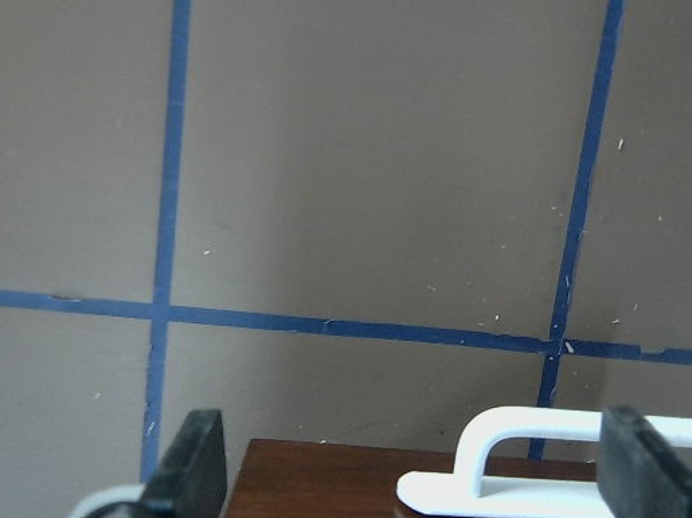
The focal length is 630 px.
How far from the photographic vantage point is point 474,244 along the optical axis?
36.8 cm

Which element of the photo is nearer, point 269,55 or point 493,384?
point 269,55

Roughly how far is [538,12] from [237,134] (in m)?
0.182

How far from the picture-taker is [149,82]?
350mm

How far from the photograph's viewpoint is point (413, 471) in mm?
237

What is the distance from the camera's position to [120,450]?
385mm

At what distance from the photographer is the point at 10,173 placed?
14.06 inches

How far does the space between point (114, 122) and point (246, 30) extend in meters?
0.089

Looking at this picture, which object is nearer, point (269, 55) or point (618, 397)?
point (269, 55)

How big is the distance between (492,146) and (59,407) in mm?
298

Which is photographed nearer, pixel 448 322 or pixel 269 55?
pixel 269 55

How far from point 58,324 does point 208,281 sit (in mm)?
91

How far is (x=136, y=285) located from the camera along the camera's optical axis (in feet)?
1.209

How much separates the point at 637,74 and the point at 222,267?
0.263 metres

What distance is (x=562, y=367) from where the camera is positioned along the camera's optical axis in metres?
0.382

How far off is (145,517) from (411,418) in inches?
11.74

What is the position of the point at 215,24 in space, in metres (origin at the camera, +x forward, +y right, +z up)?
(0.346, -0.071, 0.128)

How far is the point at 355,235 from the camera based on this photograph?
0.366 metres

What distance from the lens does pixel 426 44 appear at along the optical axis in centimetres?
35.0

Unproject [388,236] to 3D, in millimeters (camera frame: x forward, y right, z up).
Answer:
(367, 25, 13)

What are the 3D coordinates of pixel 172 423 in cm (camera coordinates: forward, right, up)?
(38.2, -10.4, -9.9)
